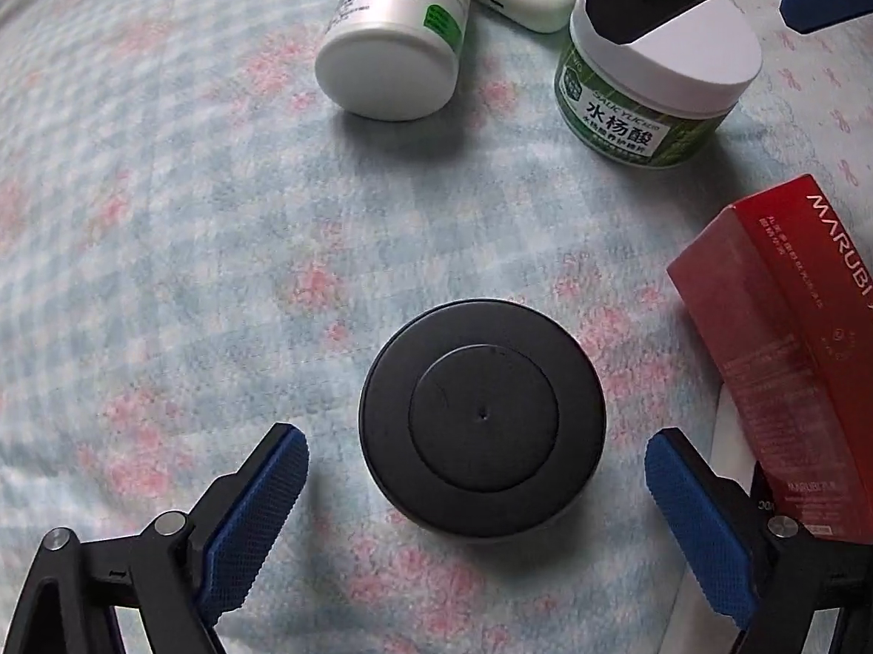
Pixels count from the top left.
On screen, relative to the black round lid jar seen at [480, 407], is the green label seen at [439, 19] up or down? up
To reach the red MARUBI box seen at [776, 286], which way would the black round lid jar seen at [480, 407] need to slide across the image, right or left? right
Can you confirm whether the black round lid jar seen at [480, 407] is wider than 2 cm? Yes
